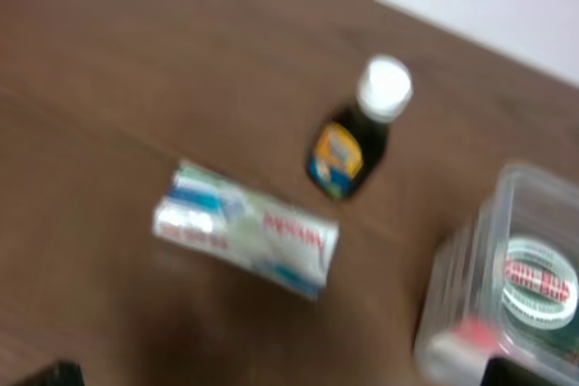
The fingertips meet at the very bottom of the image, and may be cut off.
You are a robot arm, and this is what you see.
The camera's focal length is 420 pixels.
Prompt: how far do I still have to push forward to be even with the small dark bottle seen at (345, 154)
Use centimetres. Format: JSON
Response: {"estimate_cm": 22.9}

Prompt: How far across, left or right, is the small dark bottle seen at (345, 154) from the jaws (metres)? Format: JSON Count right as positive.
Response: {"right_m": 0.053}

